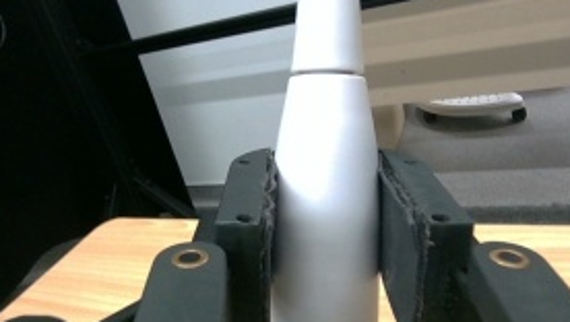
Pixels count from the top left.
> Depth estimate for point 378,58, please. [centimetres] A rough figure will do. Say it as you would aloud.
One hundred twenty-six centimetres
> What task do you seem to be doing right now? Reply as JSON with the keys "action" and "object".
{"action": "grasping", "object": "white tapered bottle-like object"}
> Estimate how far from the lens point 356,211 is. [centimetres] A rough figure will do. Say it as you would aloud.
Nine centimetres
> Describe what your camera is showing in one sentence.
A smooth white tapered object stands between two dark gripper fingers above a light wooden surface, with an office-like floor in the background.
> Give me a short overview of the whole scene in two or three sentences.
Two dark gripper fingers with worn-looking pads are on either side of a white, bottle-shaped object that narrows toward the top. Below them is a light wood-grain surface. Behind it are dark frame bars, pale panels, a grey floor and part of a white base with black casters.
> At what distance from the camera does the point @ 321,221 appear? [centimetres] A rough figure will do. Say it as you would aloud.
Nine centimetres
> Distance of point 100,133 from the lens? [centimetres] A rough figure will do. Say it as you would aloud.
One hundred thirty-four centimetres
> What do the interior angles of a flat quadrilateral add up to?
360 degrees
